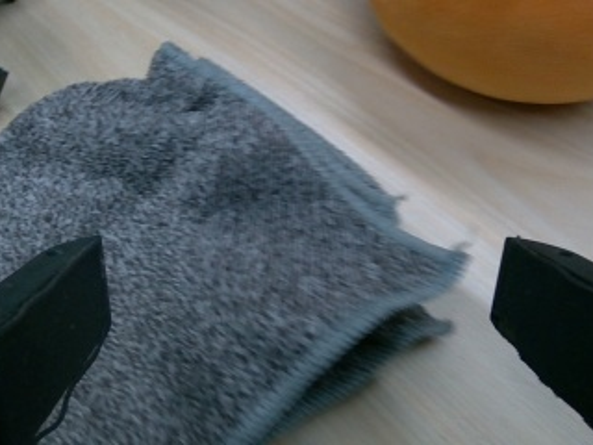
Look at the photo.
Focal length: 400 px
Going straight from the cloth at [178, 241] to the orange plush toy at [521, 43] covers 0.140 metres.
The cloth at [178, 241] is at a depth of 0.148 metres.
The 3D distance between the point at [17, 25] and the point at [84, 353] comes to 0.244 metres.
